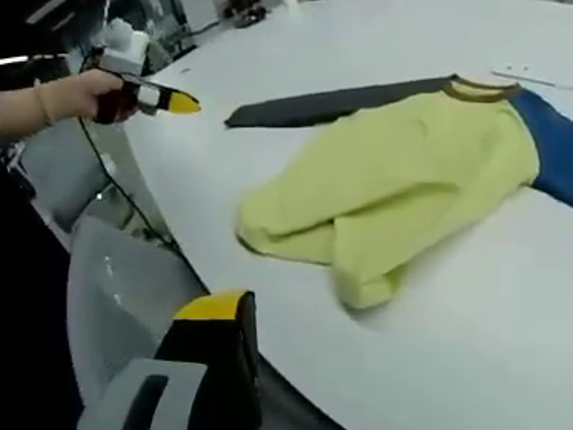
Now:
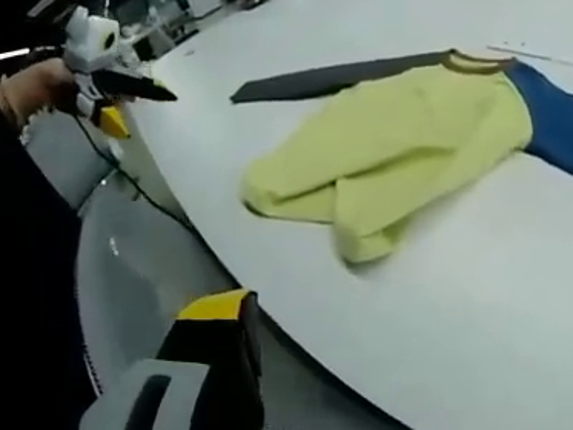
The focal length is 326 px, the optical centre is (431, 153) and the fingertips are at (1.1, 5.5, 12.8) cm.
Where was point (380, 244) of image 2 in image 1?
[381, 290]
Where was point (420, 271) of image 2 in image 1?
[423, 315]
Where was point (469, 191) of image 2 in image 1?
[474, 231]
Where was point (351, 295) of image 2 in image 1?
[351, 341]
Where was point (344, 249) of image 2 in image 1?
[344, 294]
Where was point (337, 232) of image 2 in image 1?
[335, 275]
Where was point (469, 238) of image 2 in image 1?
[474, 282]
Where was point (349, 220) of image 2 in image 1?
[348, 263]
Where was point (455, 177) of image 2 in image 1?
[459, 217]
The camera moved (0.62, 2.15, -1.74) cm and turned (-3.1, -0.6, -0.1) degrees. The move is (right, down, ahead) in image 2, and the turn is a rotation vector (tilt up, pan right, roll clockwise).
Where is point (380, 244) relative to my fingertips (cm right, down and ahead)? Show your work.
Match in image 1: (381, 290)
Lens distortion: too large to triangulate
Estimated depth ≈ 29.4 cm
Right of the camera ≈ -4.7 cm
Down from the camera ≈ 8.5 cm
Offset = (right, down, depth) - fingertips = (-4.7, 8.5, 29.4) - (1.1, 5.5, 12.8) = (-5.8, 3.0, 16.6) cm
If I closed now, would that point be between the fingertips? no
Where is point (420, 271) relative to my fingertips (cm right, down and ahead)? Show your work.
Match in image 1: (423, 315)
Lens distortion: too large to triangulate
Estimated depth ≈ 28.7 cm
Right of the camera ≈ -1.0 cm
Down from the camera ≈ 10.8 cm
Offset = (right, down, depth) - fingertips = (-1.0, 10.8, 28.7) - (1.1, 5.5, 12.8) = (-2.1, 5.3, 15.9) cm
If I closed now, would that point be between the fingertips? no
